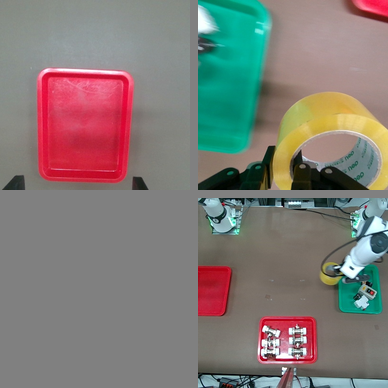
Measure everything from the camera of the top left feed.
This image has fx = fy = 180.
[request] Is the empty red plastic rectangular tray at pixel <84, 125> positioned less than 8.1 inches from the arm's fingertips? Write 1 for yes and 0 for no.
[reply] 0
